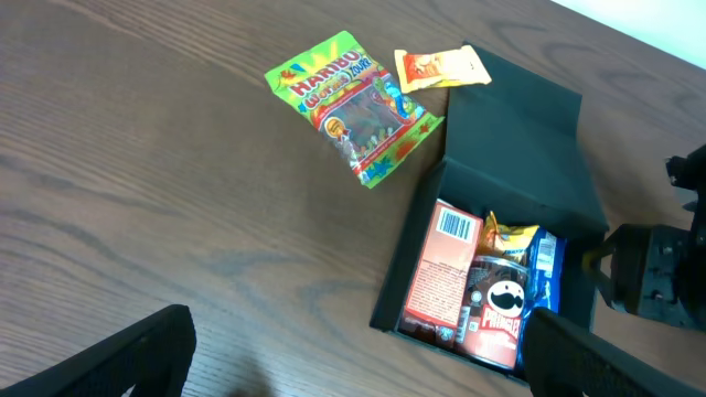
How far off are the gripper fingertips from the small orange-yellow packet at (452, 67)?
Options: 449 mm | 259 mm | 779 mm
449 mm
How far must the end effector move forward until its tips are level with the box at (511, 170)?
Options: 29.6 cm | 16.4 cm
29.6 cm
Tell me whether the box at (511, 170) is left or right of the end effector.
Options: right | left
right
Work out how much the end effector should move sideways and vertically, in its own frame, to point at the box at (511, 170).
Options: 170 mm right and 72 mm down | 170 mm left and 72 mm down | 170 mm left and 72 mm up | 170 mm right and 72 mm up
170 mm right and 72 mm down
